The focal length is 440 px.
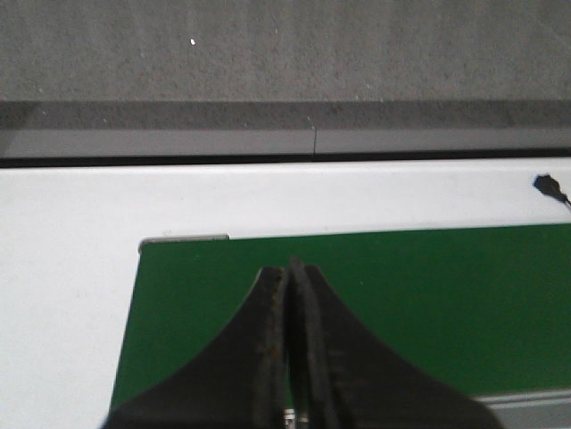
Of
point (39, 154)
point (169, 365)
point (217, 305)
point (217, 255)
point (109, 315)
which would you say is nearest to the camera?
point (169, 365)

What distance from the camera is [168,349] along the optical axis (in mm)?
320

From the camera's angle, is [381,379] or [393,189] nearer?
[381,379]

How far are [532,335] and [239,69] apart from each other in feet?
1.291

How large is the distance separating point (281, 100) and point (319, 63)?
0.061 meters

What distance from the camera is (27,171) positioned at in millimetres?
560

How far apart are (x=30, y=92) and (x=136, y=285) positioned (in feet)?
0.981

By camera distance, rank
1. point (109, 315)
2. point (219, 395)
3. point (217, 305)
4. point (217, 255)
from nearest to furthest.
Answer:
point (219, 395), point (217, 305), point (217, 255), point (109, 315)

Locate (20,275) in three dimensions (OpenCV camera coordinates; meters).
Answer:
(-0.266, 0.081, 0.443)

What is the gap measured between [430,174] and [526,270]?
0.704ft

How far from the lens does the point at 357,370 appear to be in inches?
2.72

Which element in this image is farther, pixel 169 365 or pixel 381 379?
pixel 169 365

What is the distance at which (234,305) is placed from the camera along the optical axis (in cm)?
34.9

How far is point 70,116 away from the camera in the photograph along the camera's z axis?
0.521m

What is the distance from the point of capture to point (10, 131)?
534 mm

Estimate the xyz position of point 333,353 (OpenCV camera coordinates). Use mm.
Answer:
(8, 27, 75)

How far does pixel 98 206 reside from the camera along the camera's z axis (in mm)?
517

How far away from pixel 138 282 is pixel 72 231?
17.4cm

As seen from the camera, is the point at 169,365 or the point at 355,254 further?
the point at 355,254

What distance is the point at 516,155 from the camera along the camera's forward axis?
23.95 inches

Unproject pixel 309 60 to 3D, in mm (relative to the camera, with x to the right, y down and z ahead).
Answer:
(27, -156, 511)

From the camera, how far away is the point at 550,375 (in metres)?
0.314

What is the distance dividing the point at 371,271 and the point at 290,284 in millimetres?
270
